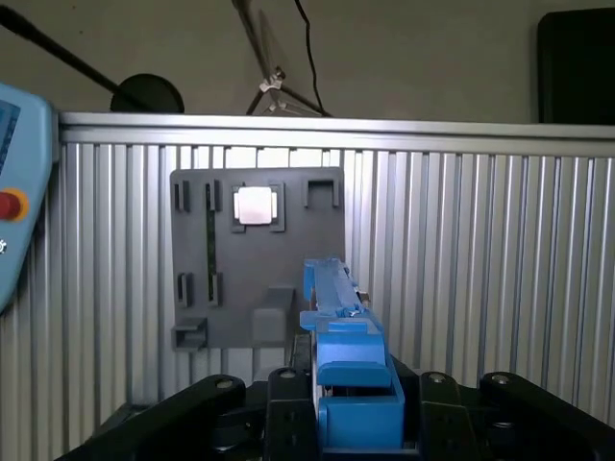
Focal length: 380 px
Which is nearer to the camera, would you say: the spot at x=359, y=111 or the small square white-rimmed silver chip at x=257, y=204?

small square white-rimmed silver chip at x=257, y=204

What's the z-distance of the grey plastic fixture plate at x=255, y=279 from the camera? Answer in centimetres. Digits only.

45.5

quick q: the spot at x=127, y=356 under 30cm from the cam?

no

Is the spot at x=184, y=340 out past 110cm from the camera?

no

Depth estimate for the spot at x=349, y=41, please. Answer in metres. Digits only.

1.260

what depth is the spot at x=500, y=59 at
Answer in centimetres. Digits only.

126.0

